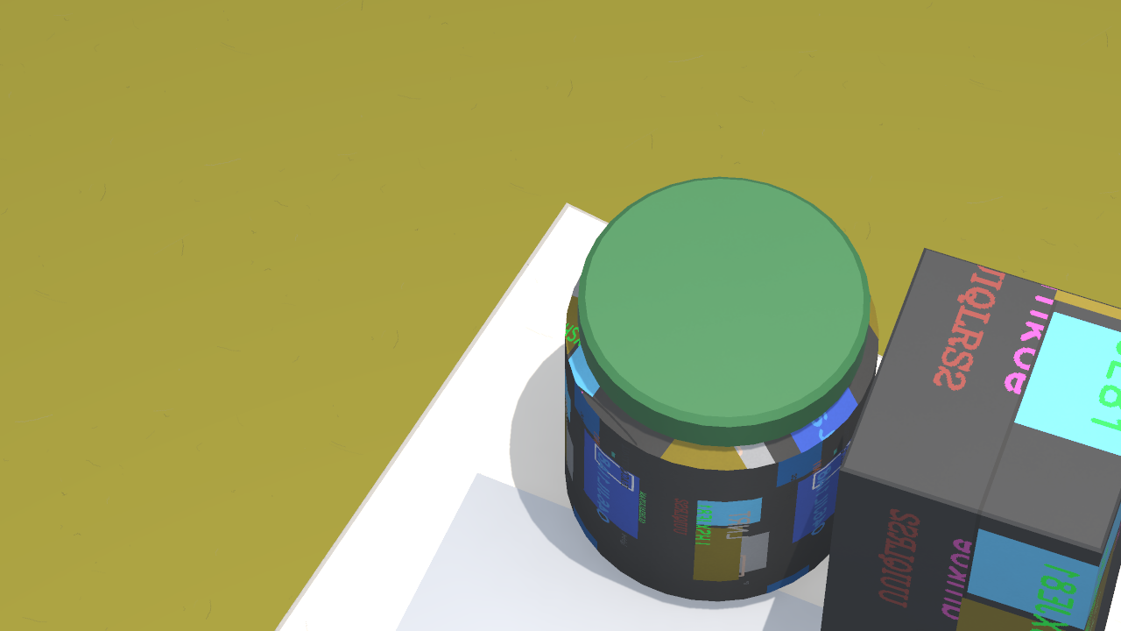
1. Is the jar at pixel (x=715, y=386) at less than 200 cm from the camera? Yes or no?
yes
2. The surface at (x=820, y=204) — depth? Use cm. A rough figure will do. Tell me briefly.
216 cm or so.
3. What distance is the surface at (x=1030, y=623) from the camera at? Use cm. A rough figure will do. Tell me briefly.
Maybe 107 cm.
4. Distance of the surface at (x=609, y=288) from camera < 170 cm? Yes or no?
yes
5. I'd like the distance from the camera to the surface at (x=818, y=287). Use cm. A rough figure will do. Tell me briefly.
The depth is 117 cm.
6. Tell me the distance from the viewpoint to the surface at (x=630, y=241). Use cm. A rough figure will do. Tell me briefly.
Roughly 118 cm.
